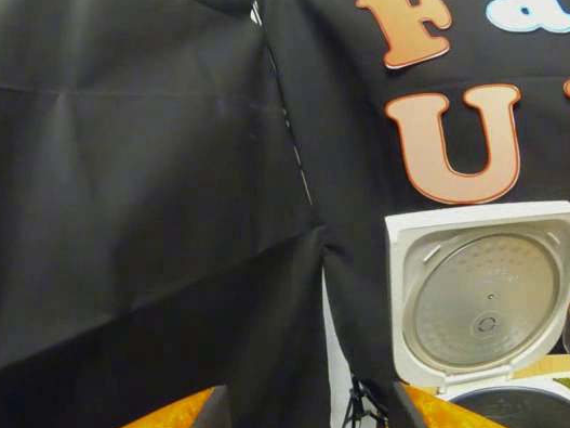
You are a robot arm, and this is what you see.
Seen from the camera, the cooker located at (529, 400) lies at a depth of 289 millimeters.
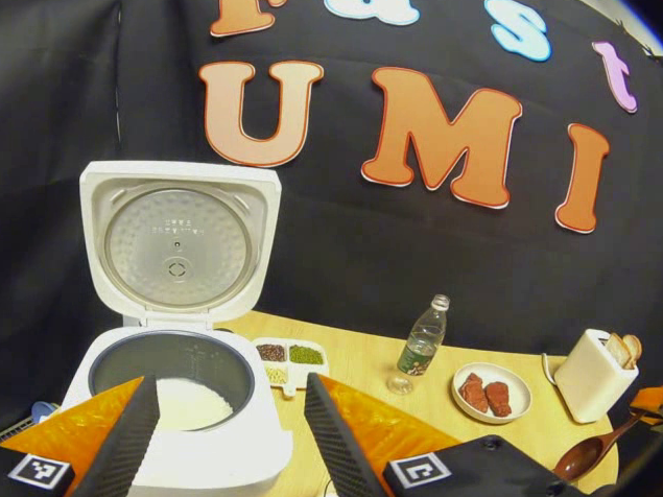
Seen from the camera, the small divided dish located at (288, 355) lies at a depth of 627 millimeters.
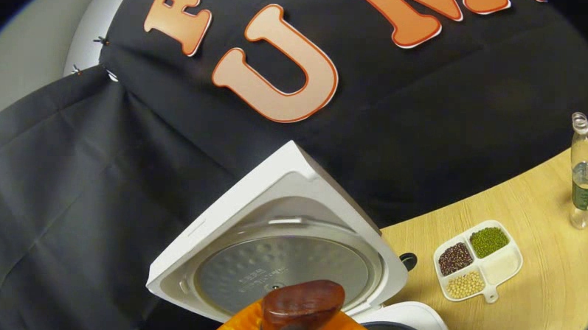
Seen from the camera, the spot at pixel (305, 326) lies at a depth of 72 millimeters.
